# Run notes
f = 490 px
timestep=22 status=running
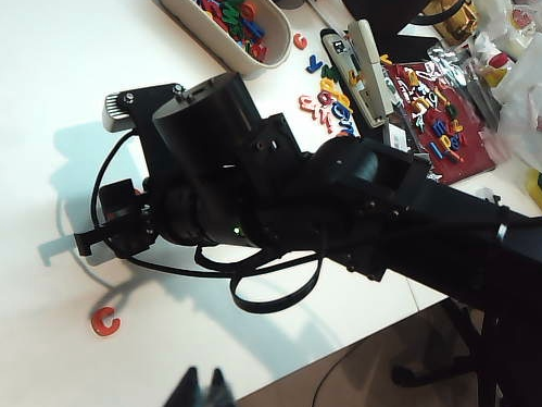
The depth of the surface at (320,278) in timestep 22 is 24 inches.
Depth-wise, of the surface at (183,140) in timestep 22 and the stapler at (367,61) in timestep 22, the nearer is the surface at (183,140) in timestep 22.
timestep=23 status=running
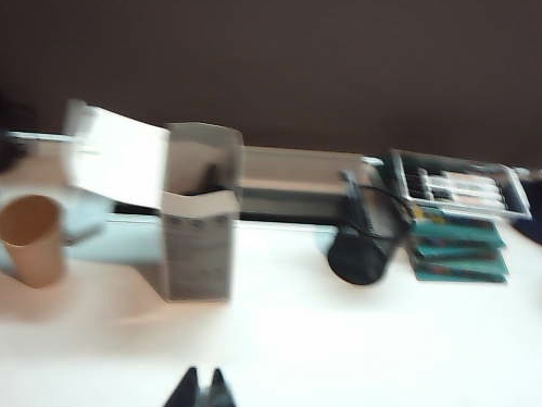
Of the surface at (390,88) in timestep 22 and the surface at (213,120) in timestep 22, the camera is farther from the surface at (390,88) in timestep 22.
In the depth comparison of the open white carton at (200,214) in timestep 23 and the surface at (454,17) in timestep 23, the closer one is the open white carton at (200,214) in timestep 23.
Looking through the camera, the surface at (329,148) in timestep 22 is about 12 inches away.
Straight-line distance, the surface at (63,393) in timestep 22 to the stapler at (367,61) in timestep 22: 23 inches.
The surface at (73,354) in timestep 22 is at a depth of 16 inches.
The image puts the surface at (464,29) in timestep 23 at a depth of 26 inches.
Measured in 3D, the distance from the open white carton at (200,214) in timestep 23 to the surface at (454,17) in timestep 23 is 17 inches.
